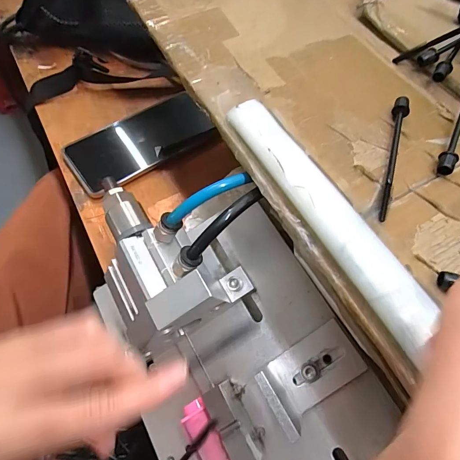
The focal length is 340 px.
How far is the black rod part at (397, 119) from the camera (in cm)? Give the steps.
Edge pixels: (403, 96), (378, 220)
True size ≈ 8.0 cm
Apparent size = √((403 − 378)² + (220 − 96)²) = 126 px
Distance from the camera = focal length × true size ÷ apparent size = 340 × 8.0 ÷ 126 = 21.6 cm
